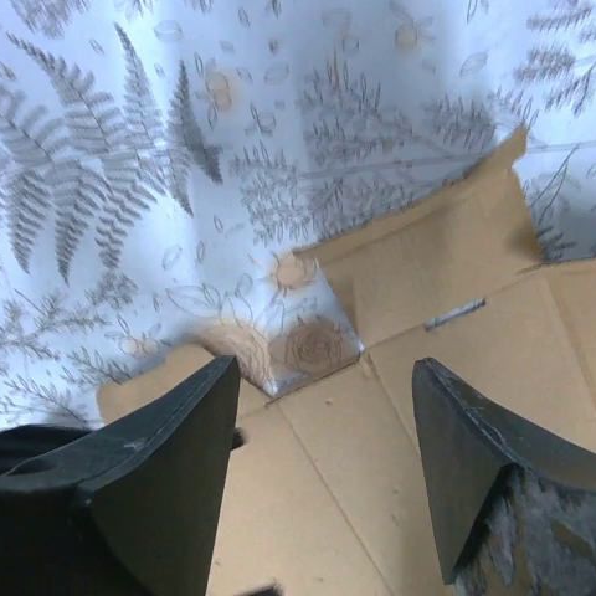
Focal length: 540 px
Where is the box located at <561, 335> relative to the cloth located at <76, 158> in the image, left or right?
(A) right (B) left
(A)
Looking at the picture, is the cloth located at <76, 158> down or up from the box located at <561, 335>? Just say which.
(A) up (B) down
(A)
